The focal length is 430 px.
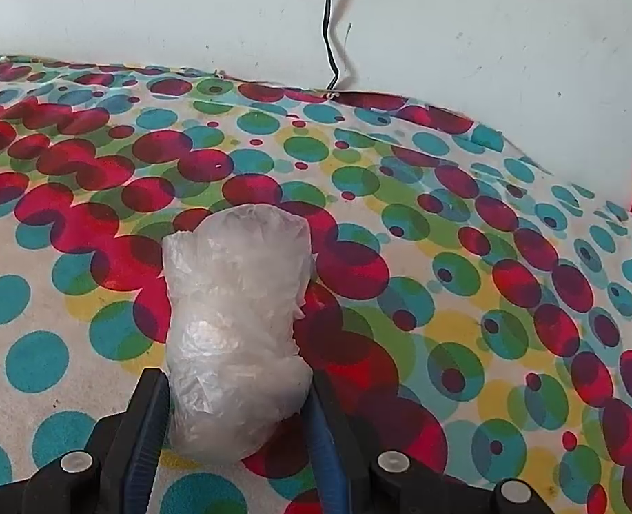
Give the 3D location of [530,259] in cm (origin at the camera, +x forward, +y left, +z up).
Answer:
(20.1, -11.2, 0.0)

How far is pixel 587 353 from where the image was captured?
16.6 cm

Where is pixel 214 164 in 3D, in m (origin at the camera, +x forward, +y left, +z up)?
(0.204, 0.049, 0.046)

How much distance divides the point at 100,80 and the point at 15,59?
0.378 ft

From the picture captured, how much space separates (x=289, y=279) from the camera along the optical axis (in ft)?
0.39

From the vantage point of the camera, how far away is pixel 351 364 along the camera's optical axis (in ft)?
0.47

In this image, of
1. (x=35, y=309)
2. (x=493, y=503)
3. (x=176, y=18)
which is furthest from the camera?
(x=176, y=18)

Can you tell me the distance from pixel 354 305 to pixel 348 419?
0.234 ft

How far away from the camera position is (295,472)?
114 millimetres

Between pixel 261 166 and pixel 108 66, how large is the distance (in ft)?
0.56

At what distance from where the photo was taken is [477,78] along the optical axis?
0.812 feet

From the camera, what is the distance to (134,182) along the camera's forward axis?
186mm

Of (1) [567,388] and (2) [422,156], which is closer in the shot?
(1) [567,388]

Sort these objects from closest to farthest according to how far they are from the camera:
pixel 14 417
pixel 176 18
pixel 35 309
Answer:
pixel 14 417, pixel 35 309, pixel 176 18

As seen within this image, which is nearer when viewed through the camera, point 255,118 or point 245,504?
point 245,504

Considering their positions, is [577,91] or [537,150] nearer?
[577,91]

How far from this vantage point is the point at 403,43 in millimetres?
242

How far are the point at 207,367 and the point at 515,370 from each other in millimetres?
123

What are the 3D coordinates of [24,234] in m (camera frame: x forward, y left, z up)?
(0.153, 0.125, 0.011)

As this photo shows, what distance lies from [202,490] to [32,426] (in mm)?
58

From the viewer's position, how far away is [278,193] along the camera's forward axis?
0.20 metres

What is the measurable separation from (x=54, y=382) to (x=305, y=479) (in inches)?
3.42

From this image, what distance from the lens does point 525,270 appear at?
194mm
